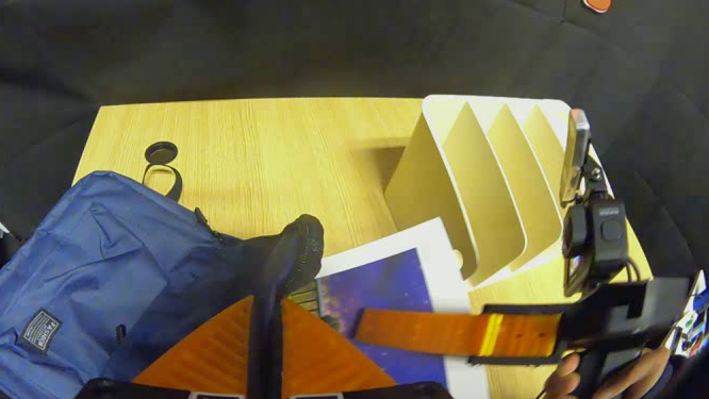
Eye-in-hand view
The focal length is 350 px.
Along the camera's viewing axis, the surface at (115, 248) is 28.0cm out.
In camera coordinates, the schoolbag seen at (89, 281) has a depth of 25.0cm.
The z-distance from the camera to the surface at (243, 140) is 54.1cm.
The surface at (252, 336) is farther from the camera than the surface at (315, 392) by 2.5cm.
